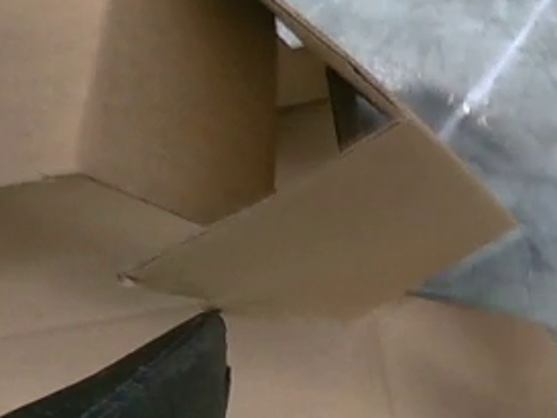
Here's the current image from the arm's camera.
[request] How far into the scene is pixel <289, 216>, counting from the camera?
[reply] 15.0cm
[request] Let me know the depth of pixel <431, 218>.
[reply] 15.7cm
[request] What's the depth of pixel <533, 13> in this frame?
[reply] 18.7cm
